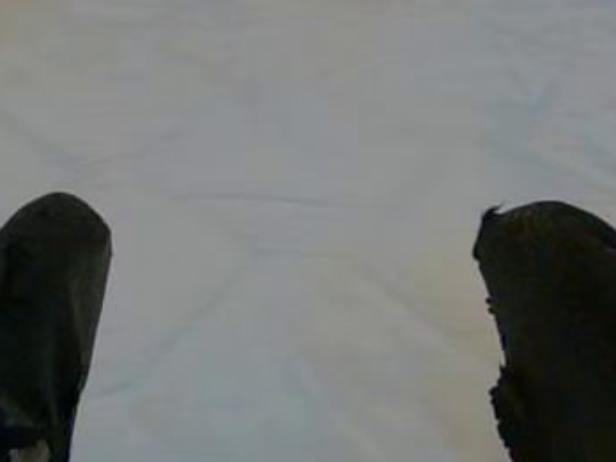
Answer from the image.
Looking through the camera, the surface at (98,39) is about forty-three centimetres away.
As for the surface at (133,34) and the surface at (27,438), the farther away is the surface at (133,34).
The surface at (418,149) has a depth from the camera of thirty-five centimetres.
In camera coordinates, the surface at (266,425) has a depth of twenty-seven centimetres.
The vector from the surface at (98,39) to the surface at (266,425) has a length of twenty-seven centimetres.
